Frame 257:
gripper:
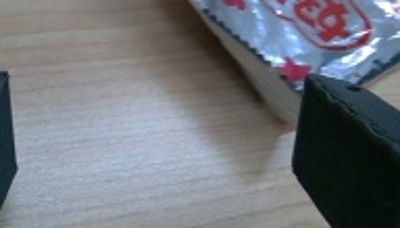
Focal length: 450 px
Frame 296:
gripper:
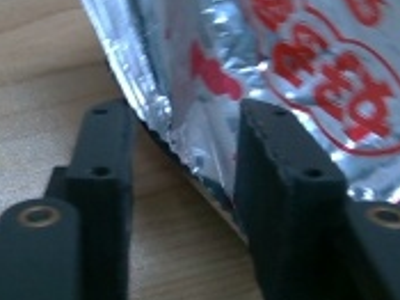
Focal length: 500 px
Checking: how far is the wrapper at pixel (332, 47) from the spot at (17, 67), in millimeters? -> 80 mm.
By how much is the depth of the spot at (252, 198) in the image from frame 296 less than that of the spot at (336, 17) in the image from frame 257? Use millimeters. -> 100 mm.
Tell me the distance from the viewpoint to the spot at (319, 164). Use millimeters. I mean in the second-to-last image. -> 103 mm.
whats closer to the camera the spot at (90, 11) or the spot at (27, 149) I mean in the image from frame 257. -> The spot at (27, 149).
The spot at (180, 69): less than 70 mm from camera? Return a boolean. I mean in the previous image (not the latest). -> False
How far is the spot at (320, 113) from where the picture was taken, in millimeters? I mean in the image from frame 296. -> 113 mm.
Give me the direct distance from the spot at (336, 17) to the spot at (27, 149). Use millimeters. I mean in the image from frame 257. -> 132 mm.
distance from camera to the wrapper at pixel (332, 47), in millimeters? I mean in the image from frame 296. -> 131 mm.
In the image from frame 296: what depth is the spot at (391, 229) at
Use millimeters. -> 74 mm.
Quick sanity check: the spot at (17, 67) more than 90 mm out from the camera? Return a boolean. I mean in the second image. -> True
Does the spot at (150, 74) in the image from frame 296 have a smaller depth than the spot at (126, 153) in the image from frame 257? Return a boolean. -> True
